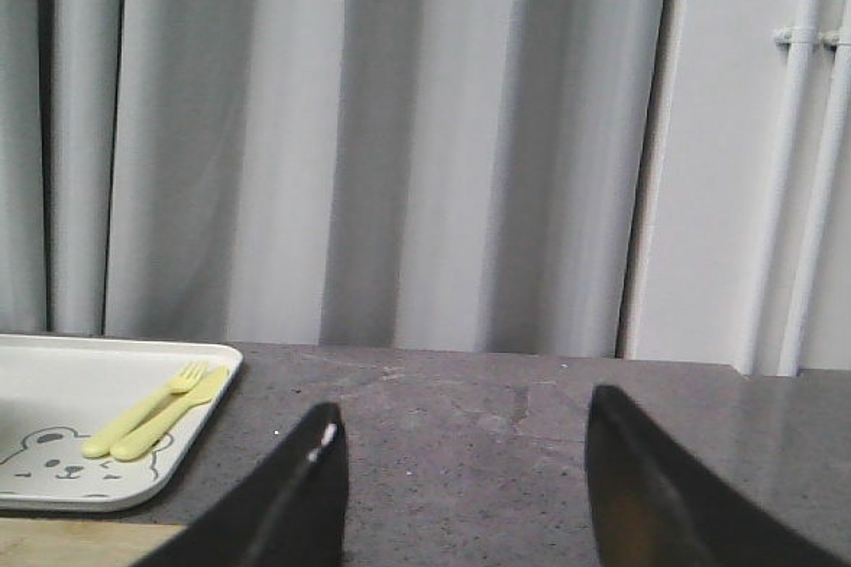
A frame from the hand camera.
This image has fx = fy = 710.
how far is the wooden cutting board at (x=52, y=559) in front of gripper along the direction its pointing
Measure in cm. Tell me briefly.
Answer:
20.1 centimeters along the approach axis.
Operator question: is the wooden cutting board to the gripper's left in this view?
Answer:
Yes
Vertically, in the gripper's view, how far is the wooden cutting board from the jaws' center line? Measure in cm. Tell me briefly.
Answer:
Just 21.6 centimeters down.
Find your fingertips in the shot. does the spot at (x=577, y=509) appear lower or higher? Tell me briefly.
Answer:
In the shot, the spot at (x=577, y=509) appears lower than the fingertips.
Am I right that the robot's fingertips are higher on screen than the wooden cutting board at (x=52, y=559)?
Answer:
Yes.
